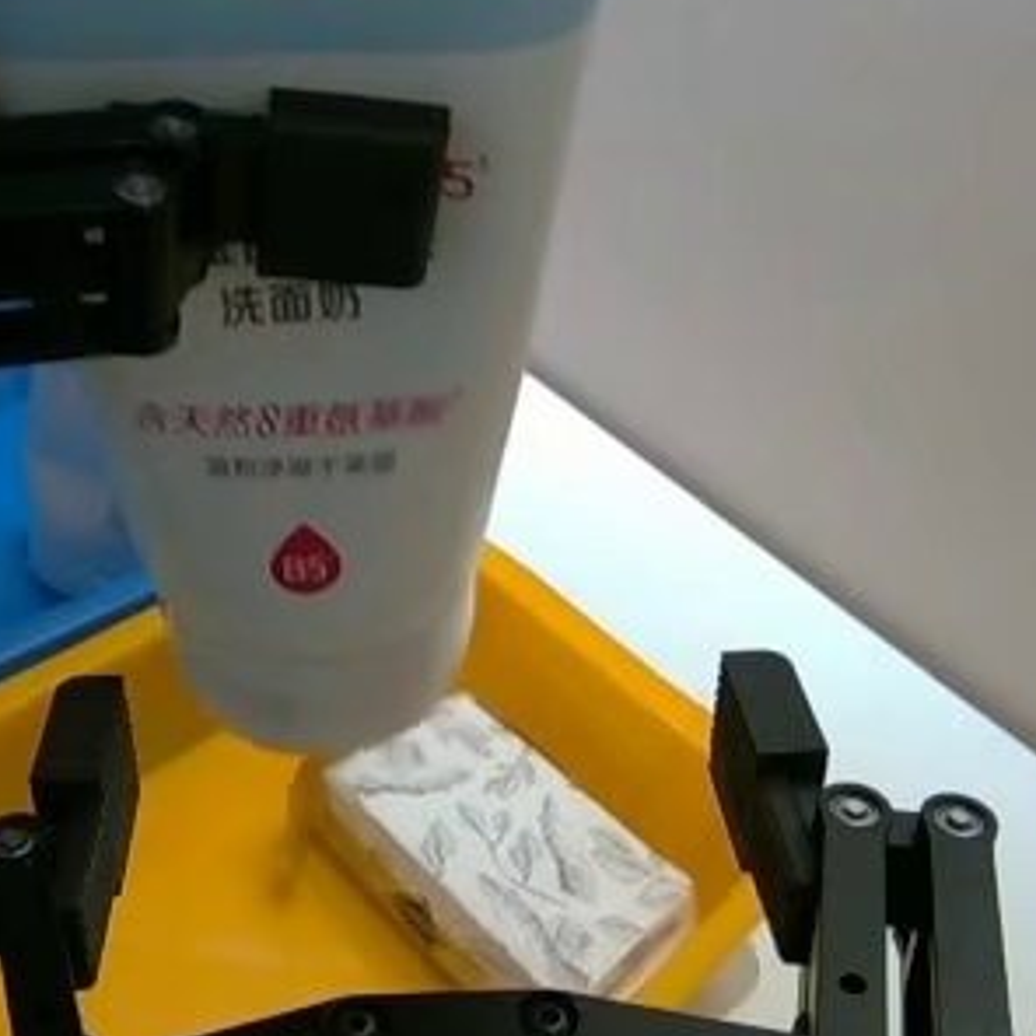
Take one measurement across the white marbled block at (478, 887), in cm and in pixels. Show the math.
Actual span ≈ 6.7 cm
Edge pixels: (429, 947), (569, 777)
Span in the image = sqrt((569 - 429)^2 + (947 - 777)^2) = 220 px
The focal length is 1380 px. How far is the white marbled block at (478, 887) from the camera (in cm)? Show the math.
Distance = focal length * actual span / span in the image = 1380 * 6.7 / 220 = 42.0 cm
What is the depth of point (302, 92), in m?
0.134
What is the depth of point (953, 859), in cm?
14.6
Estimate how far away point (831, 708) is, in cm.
53.0
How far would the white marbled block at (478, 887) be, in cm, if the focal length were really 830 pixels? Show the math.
Distance = focal length * actual span / span in the image = 830 * 6.7 / 220 = 25.3 cm
